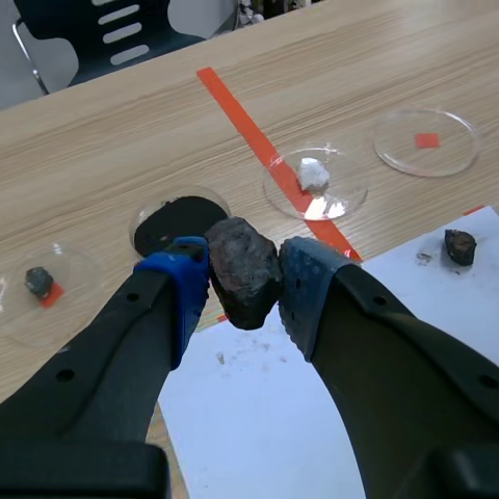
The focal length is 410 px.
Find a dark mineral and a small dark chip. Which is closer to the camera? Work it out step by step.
Dark mineral: at (246, 274), depth ≈ 12.8 cm
Small dark chip: at (461, 244), depth ≈ 29.4 cm
Comparison: 12.8 < 29.4
Closer: dark mineral
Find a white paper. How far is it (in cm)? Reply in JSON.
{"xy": [256, 426], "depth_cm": 25.9}
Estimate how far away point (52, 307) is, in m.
0.33
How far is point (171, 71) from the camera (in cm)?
51.0
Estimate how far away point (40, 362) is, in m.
0.30
